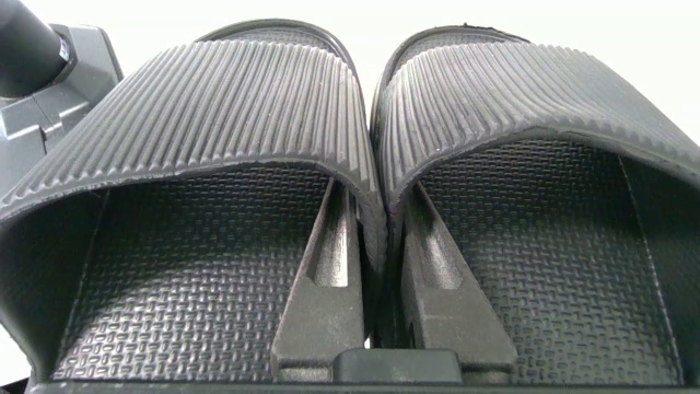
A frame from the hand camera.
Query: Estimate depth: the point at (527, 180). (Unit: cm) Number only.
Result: 12.1
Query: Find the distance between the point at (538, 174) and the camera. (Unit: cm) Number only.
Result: 12.2
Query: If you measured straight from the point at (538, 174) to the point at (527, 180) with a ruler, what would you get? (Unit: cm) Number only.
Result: 0.5
